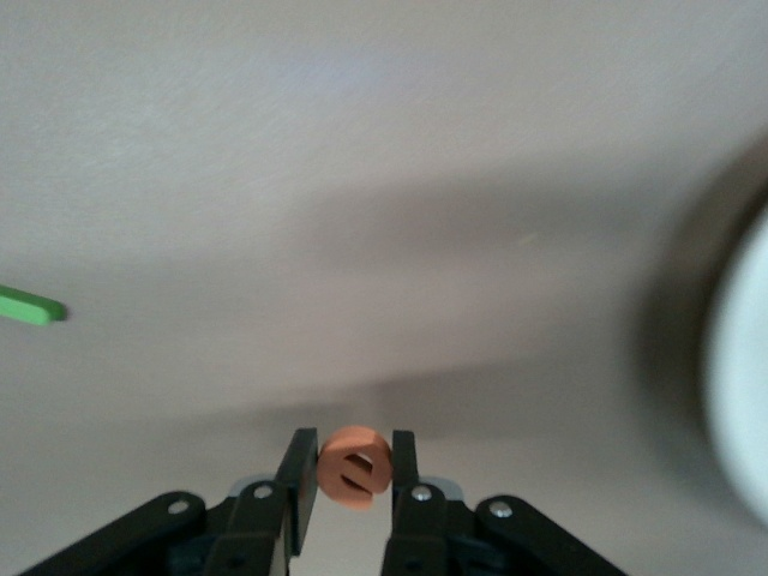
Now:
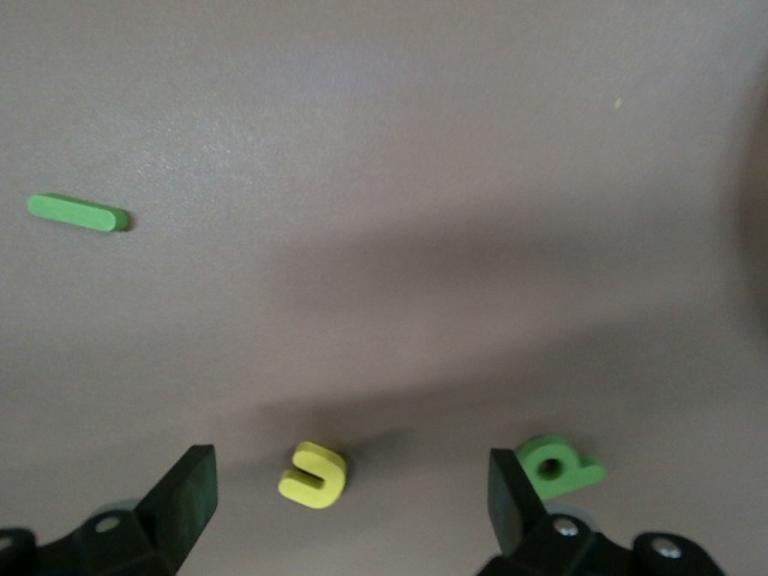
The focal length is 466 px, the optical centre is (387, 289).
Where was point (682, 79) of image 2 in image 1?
[595, 217]
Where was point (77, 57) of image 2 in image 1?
[8, 160]
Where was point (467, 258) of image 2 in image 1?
[378, 367]
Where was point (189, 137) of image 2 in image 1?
[116, 241]
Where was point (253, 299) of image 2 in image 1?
[178, 388]
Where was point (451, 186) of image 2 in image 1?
[365, 302]
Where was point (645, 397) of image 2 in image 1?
[541, 498]
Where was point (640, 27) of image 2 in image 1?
[556, 165]
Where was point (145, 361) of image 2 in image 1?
[79, 435]
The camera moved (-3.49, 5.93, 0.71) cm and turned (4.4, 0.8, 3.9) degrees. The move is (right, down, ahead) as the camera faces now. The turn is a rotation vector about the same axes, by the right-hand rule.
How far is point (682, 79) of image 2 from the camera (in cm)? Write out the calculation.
Match in image 1: (595, 217)
Lens distortion: small
Corrected for the turn = (595, 217) rotated by (-4.4, -0.8, -3.9) degrees = (581, 240)
Disparity in y = 240 - 79 = 161 px
Pixels from centre = 240 - 289 = -49 px
Depth = (focal length * move down - pixels from centre * move ahead) / disparity = (466 * 5.93 - (-49) * 0.71) / 161 = (2763.38 - (-34.79)) / 161 = 2798.17 / 161 = 17.4 cm
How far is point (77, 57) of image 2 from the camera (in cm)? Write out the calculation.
Match in image 1: (8, 160)
Lens distortion: small
Corrected for the turn = (8, 160) rotated by (-4.4, -0.8, -3.9) degrees = (-3, 222)
Disparity in y = 222 - 57 = 165 px
Pixels from centre = 222 - 289 = -67 px
Depth = (focal length * move down - pixels from centre * move ahead) / disparity = (466 * 5.93 - (-67) * 0.71) / 165 = (2763.38 - (-47.57)) / 165 = 2810.95 / 165 = 17.0 cm
